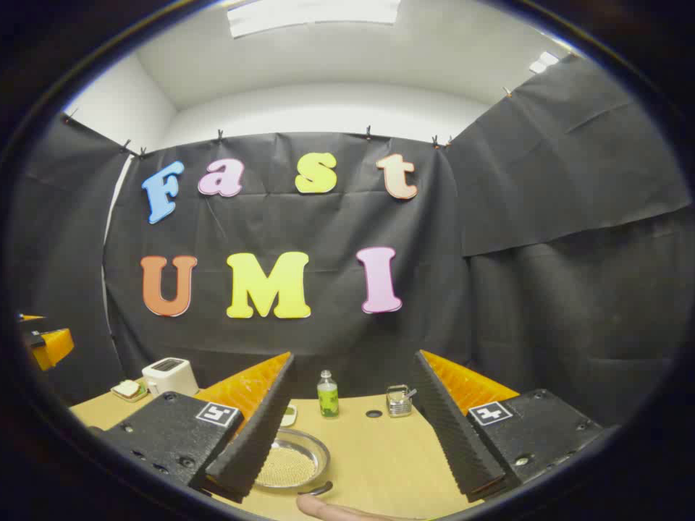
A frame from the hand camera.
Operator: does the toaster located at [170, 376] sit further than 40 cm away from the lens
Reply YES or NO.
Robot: YES
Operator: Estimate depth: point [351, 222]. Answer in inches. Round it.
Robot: Approx. 40 in
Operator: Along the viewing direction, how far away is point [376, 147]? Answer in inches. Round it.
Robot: Approx. 44 in
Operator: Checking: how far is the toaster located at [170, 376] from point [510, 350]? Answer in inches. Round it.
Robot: Approx. 47 in
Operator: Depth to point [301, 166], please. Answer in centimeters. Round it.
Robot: Approx. 105 cm
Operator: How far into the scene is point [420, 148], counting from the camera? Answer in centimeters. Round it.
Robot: Approx. 113 cm
